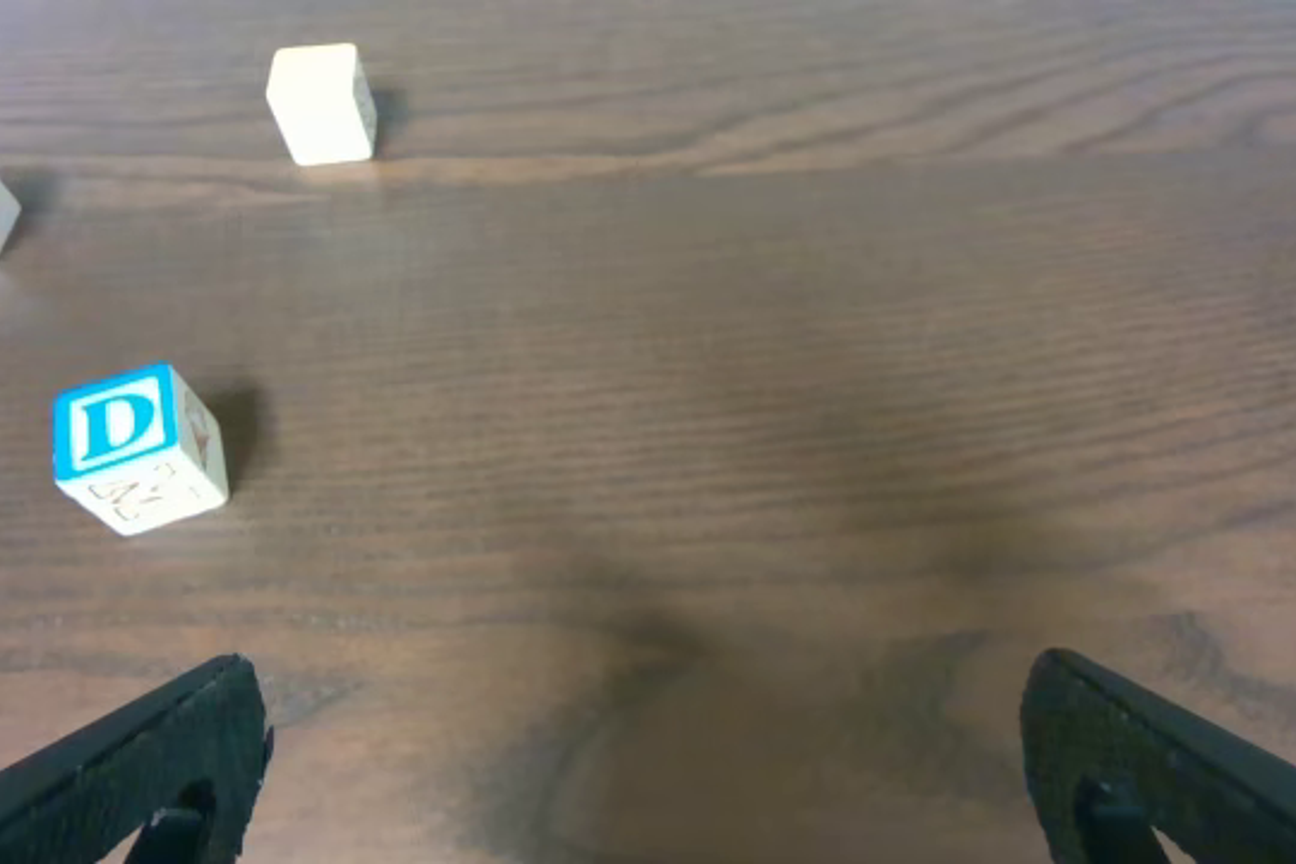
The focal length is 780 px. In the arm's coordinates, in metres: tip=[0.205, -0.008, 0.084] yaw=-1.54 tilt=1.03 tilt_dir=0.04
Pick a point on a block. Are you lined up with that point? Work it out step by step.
Block: pixel (140, 469)
Where the gripper would land if it went straight down: (639, 826)
Error right in the image: about -0.125 m
Error up in the image: about 0.076 m
Image right, in the arm's axes = (cos(yaw), sin(yaw)) = (cos(-1.54), sin(-1.54)) = (0.031, -1.000)
Image up, in the arm's axes = (-sin(yaw), cos(yaw)) = (1.000, 0.031)
Move = error right * image right + error up * image up = -0.125 * (0.031, -1.000) + 0.076 * (1.000, 0.031) = (0.072, 0.127) m
Target = tip + move = (0.205, -0.008) + (0.072, 0.127) = (0.277, 0.119) m
Distance to move = sqrt(0.072^2 + 0.127^2) = 0.146 m
Lined up (within 0.02 m)? 0.146 >= 0.02, so no
